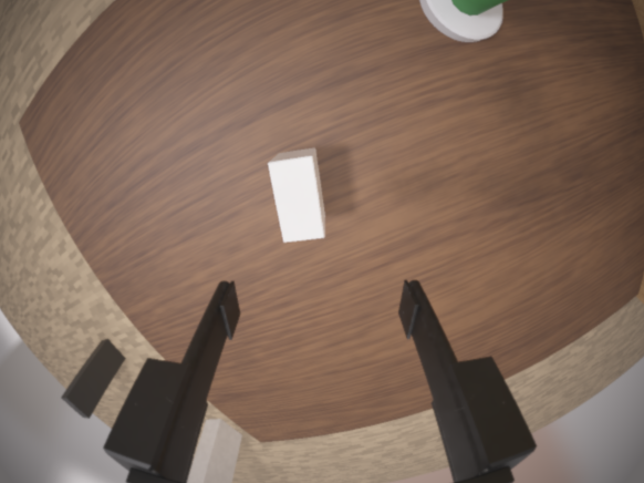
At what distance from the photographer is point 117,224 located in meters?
0.315

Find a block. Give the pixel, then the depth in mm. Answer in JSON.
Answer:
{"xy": [298, 194], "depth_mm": 237}

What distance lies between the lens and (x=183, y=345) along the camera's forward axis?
0.408 metres

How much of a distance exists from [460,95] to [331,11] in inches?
6.13

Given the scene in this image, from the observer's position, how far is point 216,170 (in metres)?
0.285

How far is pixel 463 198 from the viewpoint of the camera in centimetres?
29.3

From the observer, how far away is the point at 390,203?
11.75 inches

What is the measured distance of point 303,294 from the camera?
0.353 m

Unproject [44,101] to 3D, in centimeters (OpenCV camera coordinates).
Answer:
(-39.8, -20.2, 23.1)

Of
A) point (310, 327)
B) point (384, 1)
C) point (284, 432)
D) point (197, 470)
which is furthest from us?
point (197, 470)

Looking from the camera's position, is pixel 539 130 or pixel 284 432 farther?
pixel 284 432

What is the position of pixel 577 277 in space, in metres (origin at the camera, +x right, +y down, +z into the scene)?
(0.430, 0.060, 0.340)

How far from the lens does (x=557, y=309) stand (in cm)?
36.9

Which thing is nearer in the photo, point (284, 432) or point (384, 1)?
point (384, 1)

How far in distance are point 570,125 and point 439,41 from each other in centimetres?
20.6

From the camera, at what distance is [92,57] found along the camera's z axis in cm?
21.6

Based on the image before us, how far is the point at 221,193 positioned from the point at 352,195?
5.61 inches

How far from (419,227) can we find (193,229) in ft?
0.873
